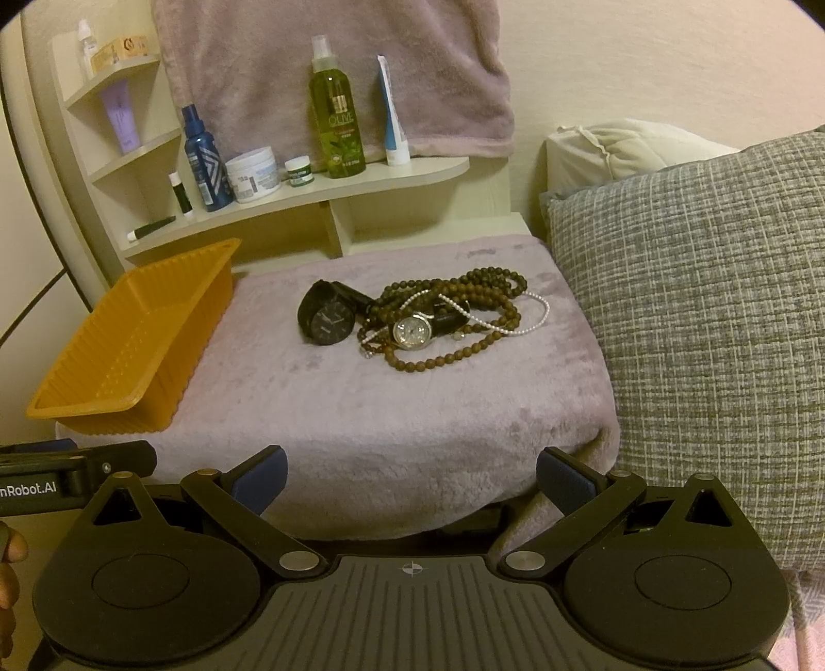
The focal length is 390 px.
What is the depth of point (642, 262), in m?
0.271
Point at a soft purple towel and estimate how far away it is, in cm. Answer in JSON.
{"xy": [361, 413], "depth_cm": 28.0}
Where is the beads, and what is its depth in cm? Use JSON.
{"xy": [454, 305], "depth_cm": 31.5}
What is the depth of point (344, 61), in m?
0.354
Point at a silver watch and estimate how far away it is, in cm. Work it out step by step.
Location: (413, 331)
Endpoints: (395, 341), (430, 325)
Apparent size = sqrt((430 - 395)^2 + (341 - 325)^2) = 38 px
True size ≈ 3.2 cm
Depth = focal length * true size / apparent size = 390 * 3.2 / 38 = 32.8 cm
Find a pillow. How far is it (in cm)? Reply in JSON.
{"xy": [722, 310], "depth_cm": 20.6}
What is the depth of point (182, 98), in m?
0.363
